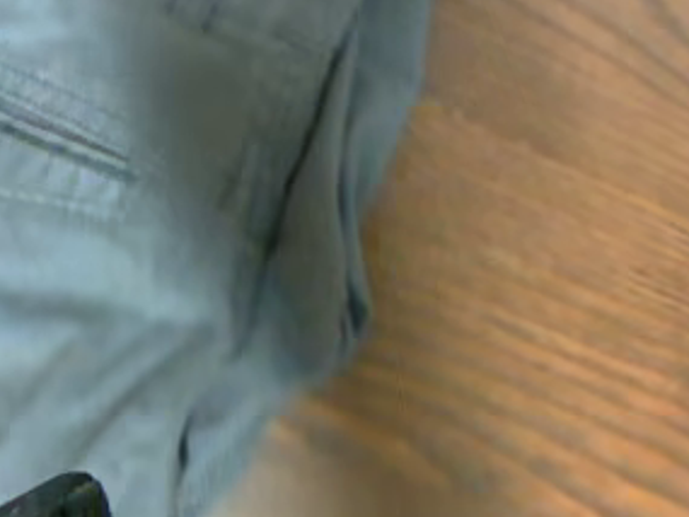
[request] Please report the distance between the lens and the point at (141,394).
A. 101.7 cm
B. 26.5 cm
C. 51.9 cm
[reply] B. 26.5 cm
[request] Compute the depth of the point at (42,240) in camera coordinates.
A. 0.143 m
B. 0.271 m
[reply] B. 0.271 m
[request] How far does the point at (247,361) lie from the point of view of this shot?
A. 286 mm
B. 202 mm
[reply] A. 286 mm
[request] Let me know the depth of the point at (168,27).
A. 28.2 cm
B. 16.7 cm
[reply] A. 28.2 cm
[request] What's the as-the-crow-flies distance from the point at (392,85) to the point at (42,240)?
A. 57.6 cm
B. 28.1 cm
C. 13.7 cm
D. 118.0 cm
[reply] C. 13.7 cm
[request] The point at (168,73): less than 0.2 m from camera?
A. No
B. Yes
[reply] A. No
